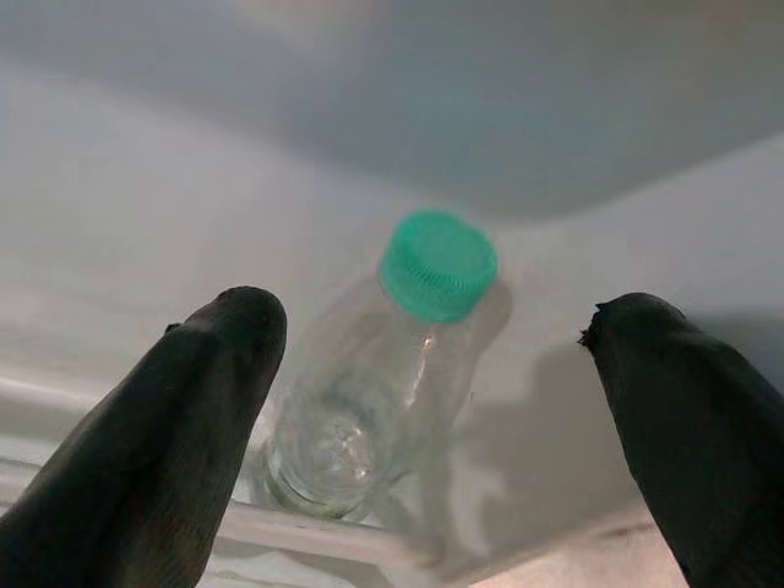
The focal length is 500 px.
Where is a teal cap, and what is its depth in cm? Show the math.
Pixel: (439, 263)
Opposite edges: (392, 237), (482, 297)
Apparent size = √((482 - 392)² + (297 - 237)²) = 108 px
Real size ≈ 2.8 cm
Depth = focal length × real size / apparent size = 500 × 2.8 / 108 = 13.0 cm
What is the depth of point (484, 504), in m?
0.158
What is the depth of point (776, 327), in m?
0.097
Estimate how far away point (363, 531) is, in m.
0.168
